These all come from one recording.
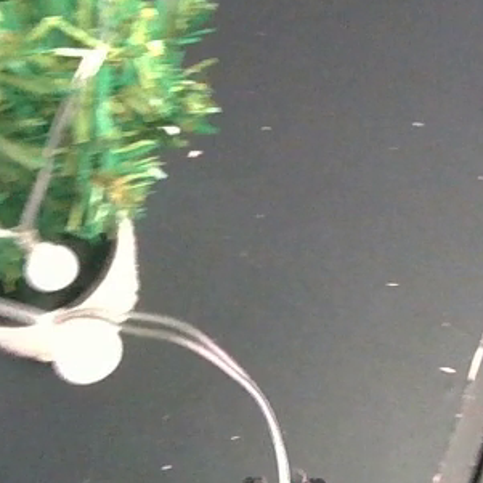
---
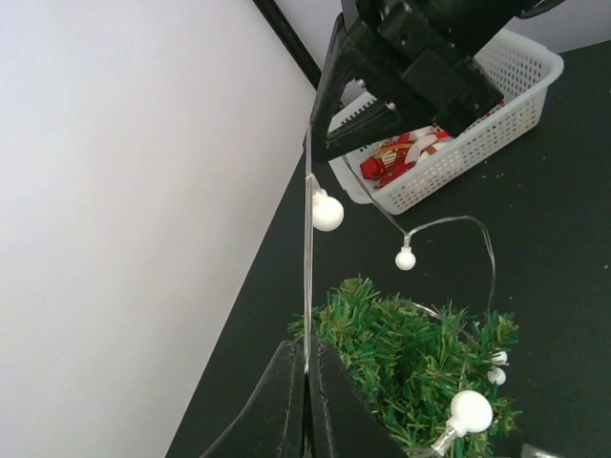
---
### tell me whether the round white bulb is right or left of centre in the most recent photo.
right

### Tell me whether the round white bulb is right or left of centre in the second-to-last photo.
left

